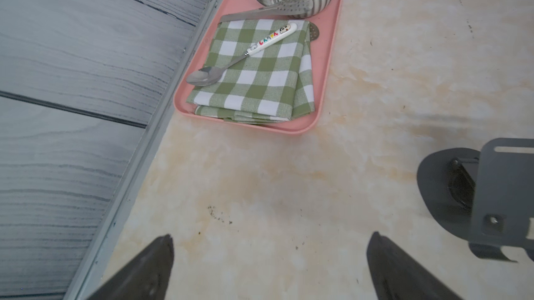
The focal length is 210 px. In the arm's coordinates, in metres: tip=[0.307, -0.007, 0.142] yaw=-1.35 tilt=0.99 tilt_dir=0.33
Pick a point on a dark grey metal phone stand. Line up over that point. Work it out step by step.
Dark grey metal phone stand: pixel (485, 190)
Spot straight below the gripper: (288, 247)
Error right in the picture: about 0.157 m
Error up in the picture: about 0.033 m
Picture right, in the arm's axes = (cos(yaw), sin(yaw)) = (cos(-1.35), sin(-1.35)) = (0.219, -0.976)
Picture up, in the arm's axes = (-sin(yaw), cos(yaw)) = (0.976, 0.219)
Move = error right * picture right + error up * picture up = 0.157 * (0.219, -0.976) + 0.033 * (0.976, 0.219) = (0.067, -0.146) m
New position = tip + move = (0.307, -0.007) + (0.067, -0.146) = (0.374, -0.153) m
Distance to move = sqrt(0.067^2 + (-0.146)^2) = 0.161 m
Lined up before the move (within 0.02 m)? 0.161 >= 0.02, so no
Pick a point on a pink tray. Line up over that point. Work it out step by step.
Pink tray: pixel (238, 2)
Spot straight below the gripper: (288, 247)
Error right in the picture: about -0.073 m
Error up in the picture: about 0.395 m
Picture right, in the arm's axes = (cos(yaw), sin(yaw)) = (cos(-1.35), sin(-1.35)) = (0.219, -0.976)
Picture up, in the arm's axes = (-sin(yaw), cos(yaw)) = (0.976, 0.219)
Move = error right * picture right + error up * picture up = -0.073 * (0.219, -0.976) + 0.395 * (0.976, 0.219) = (0.370, 0.158) m
New position = tip + move = (0.307, -0.007) + (0.370, 0.158) = (0.677, 0.151) m
Distance to move = sqrt(0.370^2 + 0.158^2) = 0.402 m
Lined up before the move (within 0.02 m)? 0.402 >= 0.02, so no
